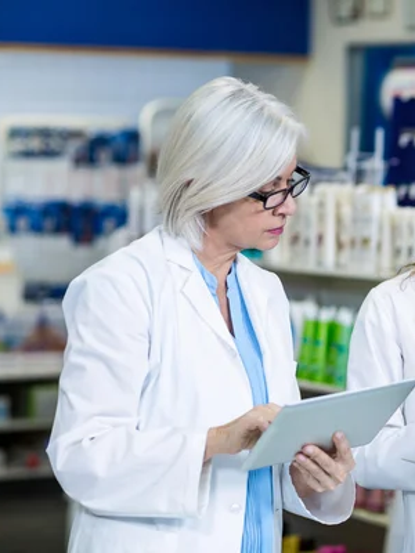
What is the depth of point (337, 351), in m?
4.914
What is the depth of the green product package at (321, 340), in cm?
495.7
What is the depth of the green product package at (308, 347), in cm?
501.2
